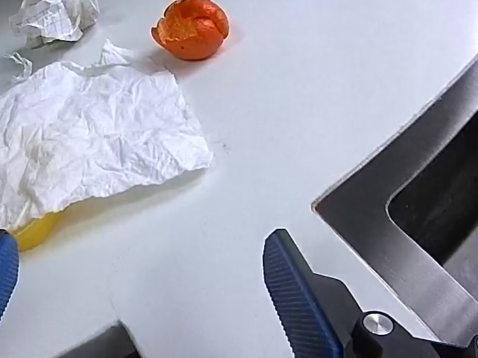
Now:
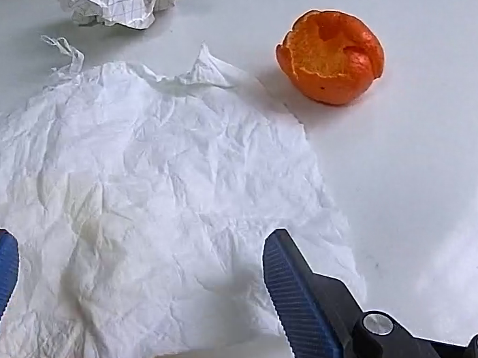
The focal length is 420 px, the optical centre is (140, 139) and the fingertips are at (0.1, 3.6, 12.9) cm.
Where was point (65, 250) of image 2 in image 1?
[21, 167]
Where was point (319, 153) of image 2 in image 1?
[184, 89]
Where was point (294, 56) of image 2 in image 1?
[162, 31]
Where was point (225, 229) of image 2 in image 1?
[117, 138]
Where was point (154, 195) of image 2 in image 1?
[74, 127]
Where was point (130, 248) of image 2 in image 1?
[57, 153]
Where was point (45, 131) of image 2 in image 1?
[8, 109]
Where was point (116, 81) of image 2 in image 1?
[53, 74]
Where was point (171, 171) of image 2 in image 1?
[85, 115]
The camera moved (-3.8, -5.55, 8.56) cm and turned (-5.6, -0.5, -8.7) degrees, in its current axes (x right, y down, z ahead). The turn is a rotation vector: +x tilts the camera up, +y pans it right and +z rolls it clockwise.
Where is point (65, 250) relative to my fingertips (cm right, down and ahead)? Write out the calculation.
Match in image 1: (21, 167)
Lens distortion: small
Without the rotation = (21, 167) rotated by (5.6, 0.5, 8.7) degrees = (25, 108)
Shift in y = 108 − 250 = -142 px
Pixels from centre = 108 − 139 = -31 px
Depth = (focal length × move down − pixels from centre × move ahead) ÷ shift = (420 × (-5.55) − (-31) × 8.56) ÷ (-142) = (-2331 − (-265.36)) ÷ (-142) = -2065.64 ÷ (-142) = 14.5 cm
Right of the camera ≈ -2.7 cm
Down from the camera ≈ 4.0 cm
Offset = (right, down, depth) − fingertips = (-2.7, 4.0, 14.5) − (0.1, 3.6, 12.9) = (-2.8, 0.4, 1.6) cm
Between the fingers? maybe
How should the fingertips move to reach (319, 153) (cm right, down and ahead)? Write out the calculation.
Match in image 1: (184, 89)
Lens distortion: too large to triangulate
Depth ≈ 16.5 cm
Right of the camera ≈ 7.5 cm
Down from the camera ≈ 0.6 cm
Offset = (right, down, depth) − fingertips = (7.5, 0.6, 16.5) − (0.1, 3.6, 12.9) = (7.4, -3.0, 3.6) cm
Between the fingers? no
